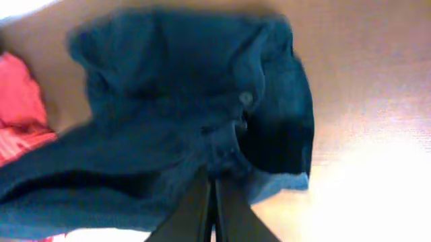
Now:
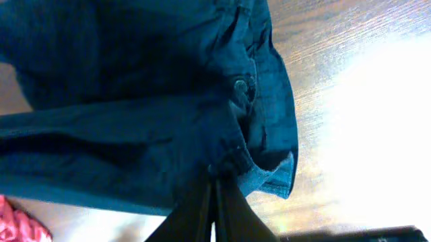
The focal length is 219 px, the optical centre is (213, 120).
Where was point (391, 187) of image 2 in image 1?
out of view
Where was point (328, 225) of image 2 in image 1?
out of view
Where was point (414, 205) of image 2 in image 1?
out of view
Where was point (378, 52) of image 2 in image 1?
out of view
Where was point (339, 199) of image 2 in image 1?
out of view
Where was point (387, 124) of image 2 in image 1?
out of view
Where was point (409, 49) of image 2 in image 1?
out of view
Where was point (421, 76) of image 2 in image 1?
out of view
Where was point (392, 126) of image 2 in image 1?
out of view
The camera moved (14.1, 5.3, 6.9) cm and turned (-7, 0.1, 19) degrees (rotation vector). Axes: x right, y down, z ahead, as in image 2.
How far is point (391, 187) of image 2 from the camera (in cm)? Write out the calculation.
Same point in image 1: out of view, so can't triangulate
Depth by eye: about 29.2 cm
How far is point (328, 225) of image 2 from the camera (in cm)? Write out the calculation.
Same point in image 1: out of view, so can't triangulate
Depth by eye: about 34.5 cm
